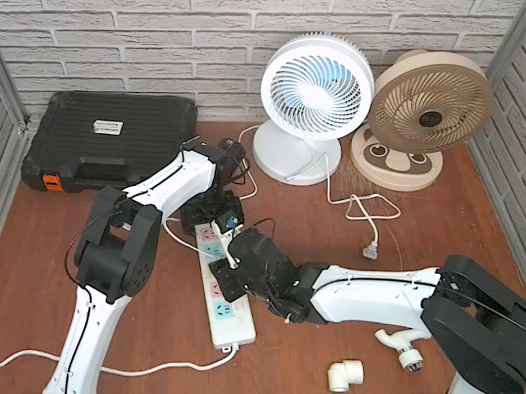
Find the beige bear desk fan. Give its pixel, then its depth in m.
(426, 104), 0.918 m
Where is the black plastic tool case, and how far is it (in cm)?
(82, 142), 109.9 cm
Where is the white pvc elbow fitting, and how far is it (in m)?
(342, 374), 0.808 m
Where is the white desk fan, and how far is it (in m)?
(317, 88), 0.904 m
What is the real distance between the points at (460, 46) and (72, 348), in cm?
103.1
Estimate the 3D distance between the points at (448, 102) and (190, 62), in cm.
57.8
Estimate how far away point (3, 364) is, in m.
0.824
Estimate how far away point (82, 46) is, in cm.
109.9
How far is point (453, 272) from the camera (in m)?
0.508
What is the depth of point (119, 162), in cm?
104.5
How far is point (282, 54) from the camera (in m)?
0.901
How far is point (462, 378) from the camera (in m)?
0.508
